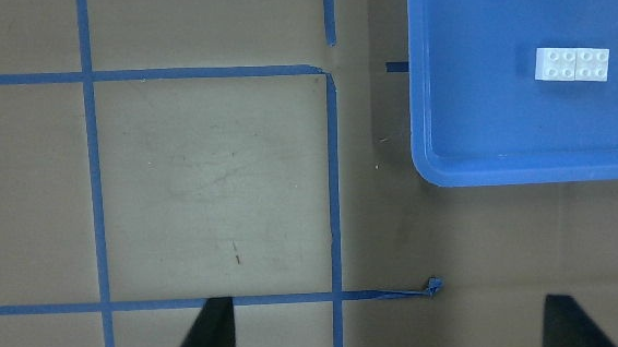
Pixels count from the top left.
Prompt: Which way should the end effector shift to line up with the blocks @ x=573, y=63, left or right? Use a full sentence.
Response: The lateral correction needed for the blocks @ x=573, y=63 is to the right.

Prompt: How far is the blocks @ x=573, y=63 displaced vertically from the end effector's aim, in the end effector frame? Use a full sentence.
Response: The up/down offset of the blocks @ x=573, y=63 from the tool axis, in the end effector's frame, is 7.4 cm up.

Prompt: would 70 cm of forward travel leave the gripper short of the blocks @ x=573, y=63
Yes or no?
Response: no

